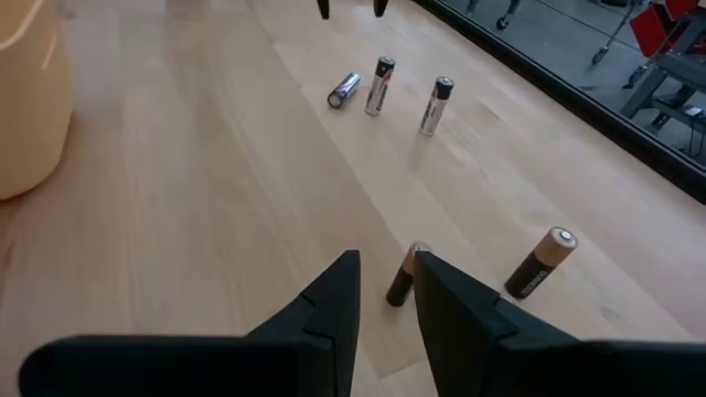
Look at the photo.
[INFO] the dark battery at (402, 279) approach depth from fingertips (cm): 4.8
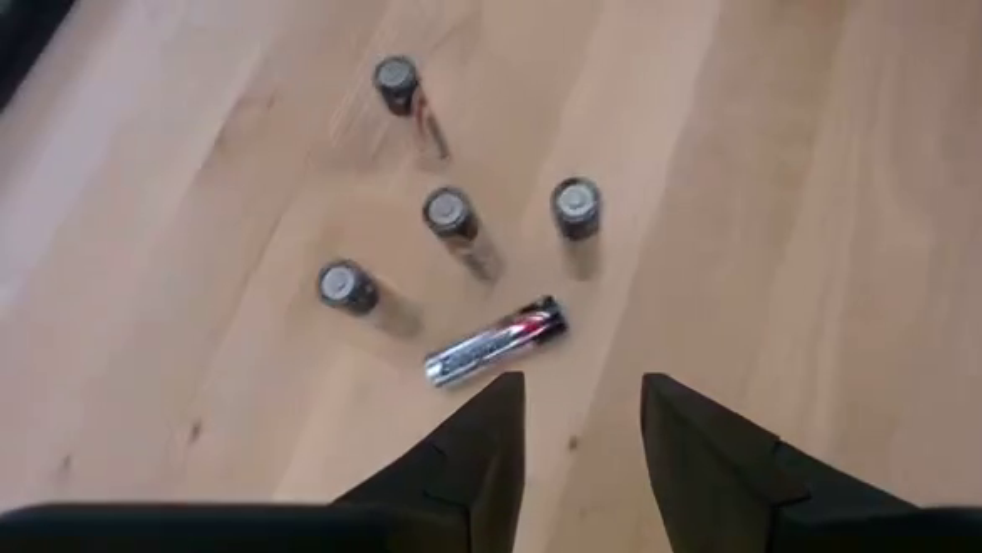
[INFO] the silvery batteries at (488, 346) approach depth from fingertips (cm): 7.2
